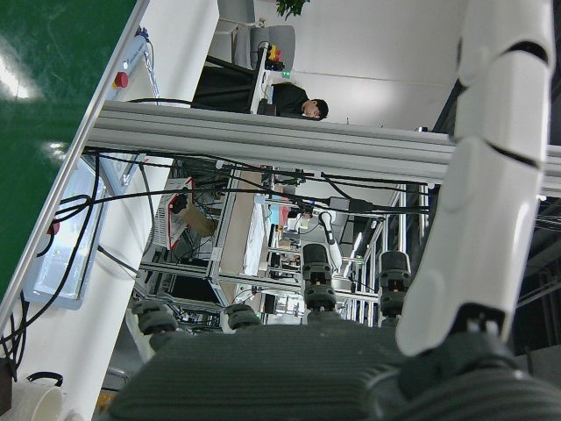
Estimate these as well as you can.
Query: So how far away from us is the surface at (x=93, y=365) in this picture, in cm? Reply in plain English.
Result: Relative to the camera, the surface at (x=93, y=365) sits at a depth of 82.8 cm.
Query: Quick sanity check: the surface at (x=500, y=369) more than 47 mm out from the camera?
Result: yes
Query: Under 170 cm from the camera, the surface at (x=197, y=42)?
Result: yes
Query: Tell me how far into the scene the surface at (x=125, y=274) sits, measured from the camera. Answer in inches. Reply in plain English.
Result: The surface at (x=125, y=274) is at a depth of 35.5 in.
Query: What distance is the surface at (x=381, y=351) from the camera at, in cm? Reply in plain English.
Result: Along the camera's viewing axis, the surface at (x=381, y=351) is 8.3 cm out.
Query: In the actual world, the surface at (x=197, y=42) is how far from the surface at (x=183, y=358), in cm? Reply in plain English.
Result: The surface at (x=197, y=42) and the surface at (x=183, y=358) sit about 113.4 cm from each other.
